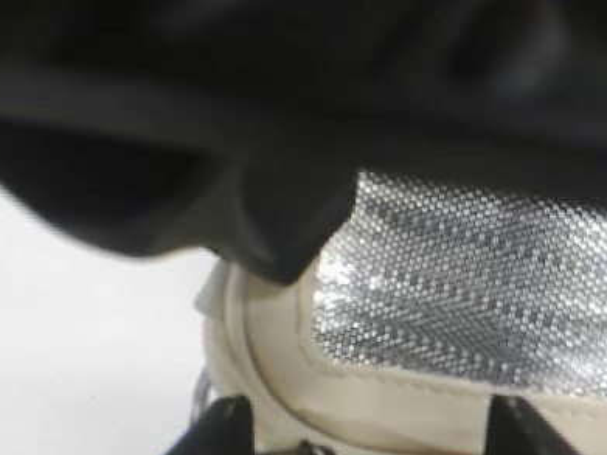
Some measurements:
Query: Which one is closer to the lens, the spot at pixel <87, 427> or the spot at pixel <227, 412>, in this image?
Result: The spot at pixel <227, 412>.
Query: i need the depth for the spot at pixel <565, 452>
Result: ~9.3cm.
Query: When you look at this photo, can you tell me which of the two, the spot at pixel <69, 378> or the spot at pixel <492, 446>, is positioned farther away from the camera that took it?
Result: The spot at pixel <69, 378>.
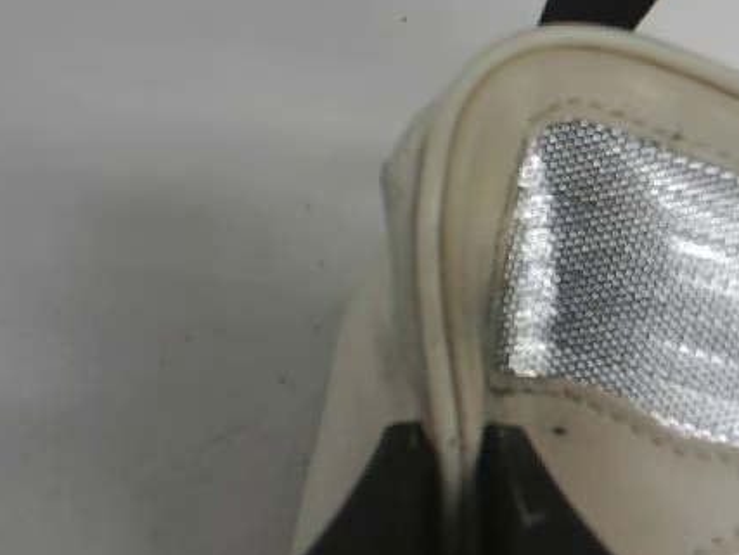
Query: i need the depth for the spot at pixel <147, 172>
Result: ~27.0cm.
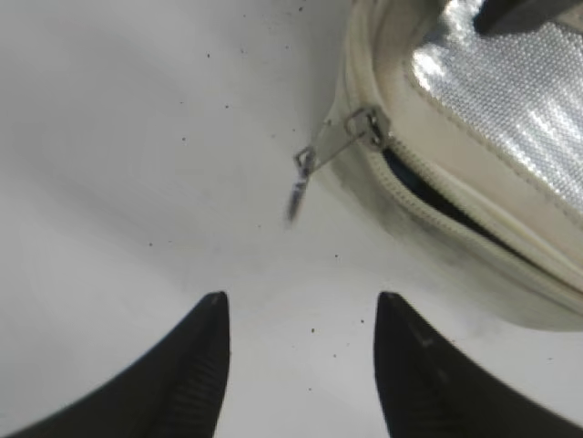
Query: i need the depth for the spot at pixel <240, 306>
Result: ~24.4cm.
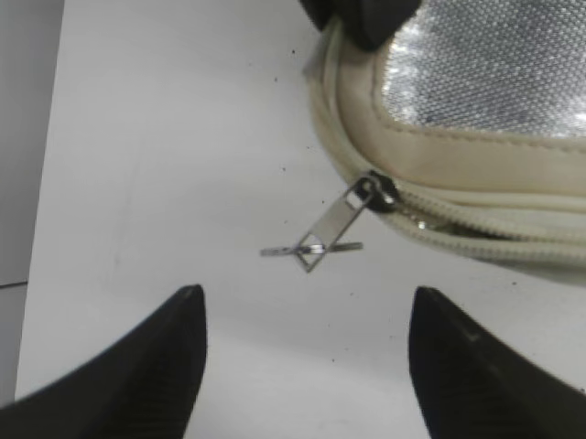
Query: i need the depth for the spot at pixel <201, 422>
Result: ~28.2cm.
